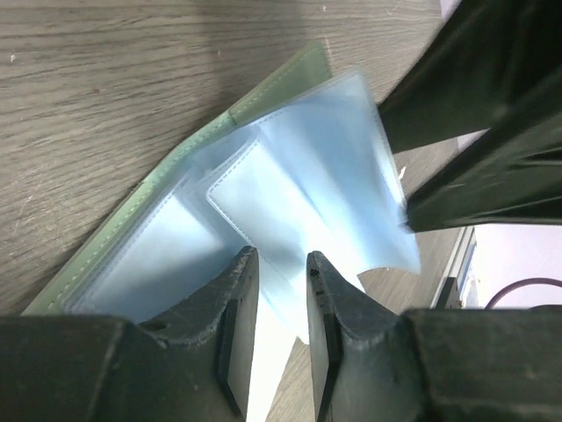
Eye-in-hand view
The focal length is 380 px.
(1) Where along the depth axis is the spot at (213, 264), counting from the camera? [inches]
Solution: 5.5 inches.
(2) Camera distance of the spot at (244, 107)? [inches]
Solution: 6.5 inches.
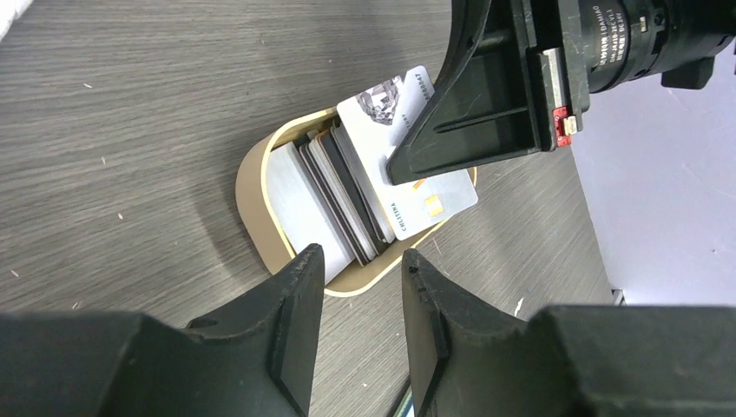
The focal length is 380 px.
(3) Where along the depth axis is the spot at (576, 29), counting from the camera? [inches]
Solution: 7.0 inches.
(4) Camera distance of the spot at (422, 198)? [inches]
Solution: 8.4 inches.
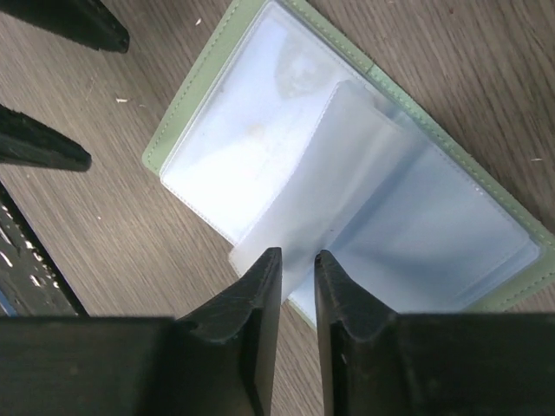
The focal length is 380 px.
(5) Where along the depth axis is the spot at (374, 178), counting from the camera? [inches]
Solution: 5.5 inches.
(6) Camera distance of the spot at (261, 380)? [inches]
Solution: 3.0 inches.
